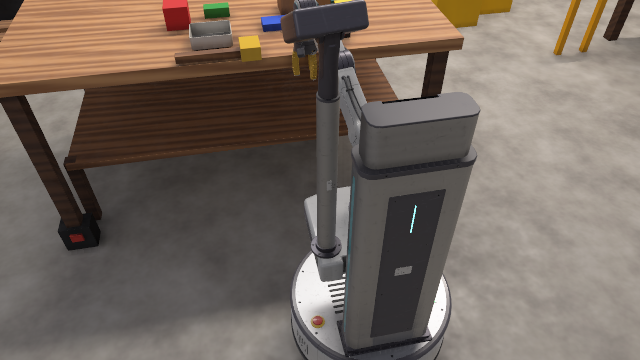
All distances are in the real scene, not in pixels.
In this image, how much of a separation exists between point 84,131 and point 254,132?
0.760 m

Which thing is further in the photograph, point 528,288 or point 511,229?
point 511,229

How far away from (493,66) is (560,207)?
1331 mm

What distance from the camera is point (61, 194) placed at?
1.980 meters

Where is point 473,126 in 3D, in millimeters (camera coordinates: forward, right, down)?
(1025, 321, -112)

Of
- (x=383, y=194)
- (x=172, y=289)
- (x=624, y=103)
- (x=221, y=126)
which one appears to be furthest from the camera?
(x=624, y=103)

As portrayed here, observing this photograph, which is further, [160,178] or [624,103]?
[624,103]

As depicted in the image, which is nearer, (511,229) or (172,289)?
(172,289)

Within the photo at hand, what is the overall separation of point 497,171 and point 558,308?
0.820m

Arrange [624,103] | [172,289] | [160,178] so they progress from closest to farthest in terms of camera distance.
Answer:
[172,289] < [160,178] < [624,103]

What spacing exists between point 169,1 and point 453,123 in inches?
52.40

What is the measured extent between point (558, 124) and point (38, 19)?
2.691 meters

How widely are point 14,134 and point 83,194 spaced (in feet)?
3.292

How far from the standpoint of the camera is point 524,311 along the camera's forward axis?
6.409 feet

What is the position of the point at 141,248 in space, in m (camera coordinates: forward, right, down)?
(2.188, -0.796, 0.305)

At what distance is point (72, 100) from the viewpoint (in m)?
3.045

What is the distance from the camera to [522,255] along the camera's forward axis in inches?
85.00

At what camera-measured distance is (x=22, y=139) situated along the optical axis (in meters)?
1.778

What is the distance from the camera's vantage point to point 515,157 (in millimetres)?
2646

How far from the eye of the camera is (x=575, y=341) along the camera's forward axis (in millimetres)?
1859

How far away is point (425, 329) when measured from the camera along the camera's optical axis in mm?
1566

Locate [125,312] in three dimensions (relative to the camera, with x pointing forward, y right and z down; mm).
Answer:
(1950, -773, 527)

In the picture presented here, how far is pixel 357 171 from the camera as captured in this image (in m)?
1.062
